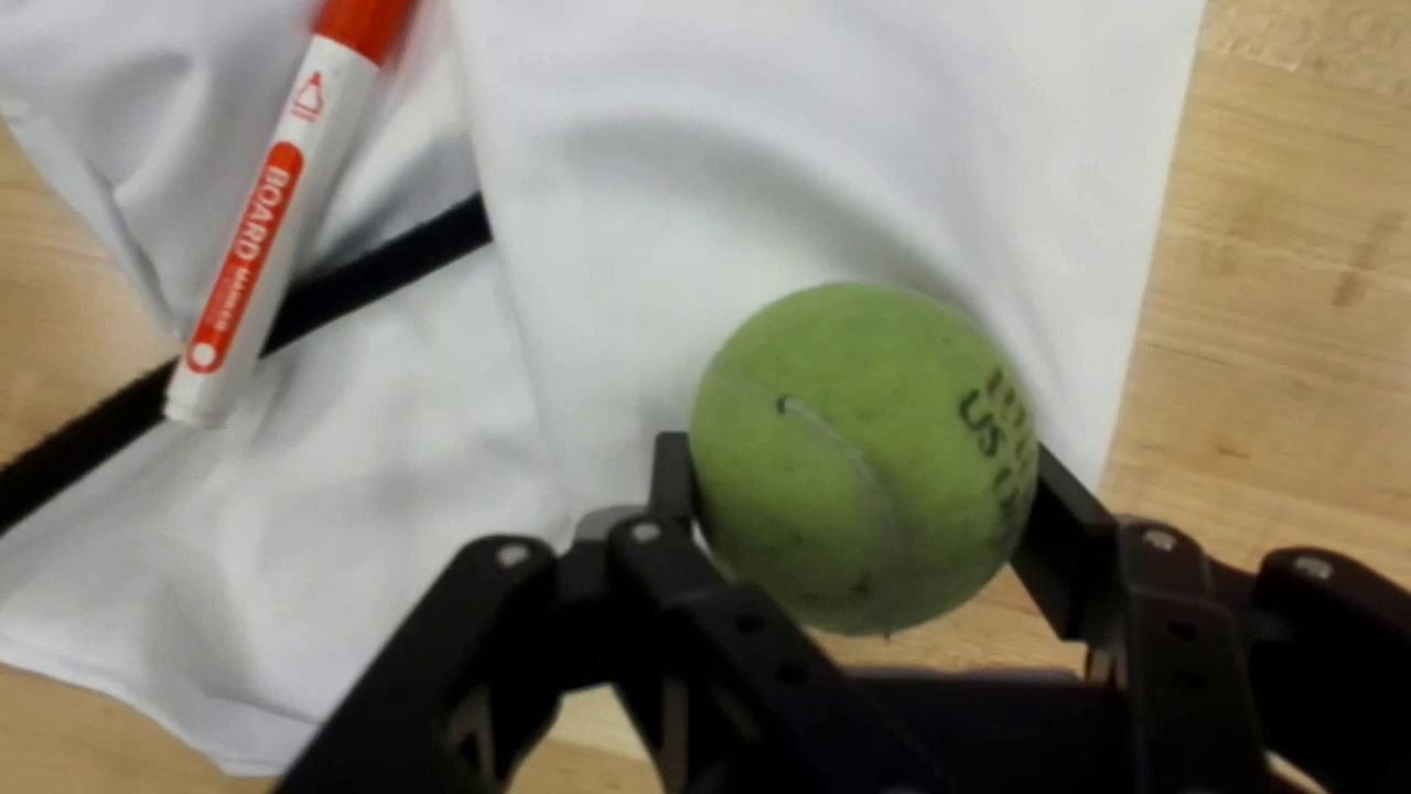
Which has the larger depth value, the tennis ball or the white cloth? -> The white cloth
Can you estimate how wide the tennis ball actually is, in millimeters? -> 57 mm
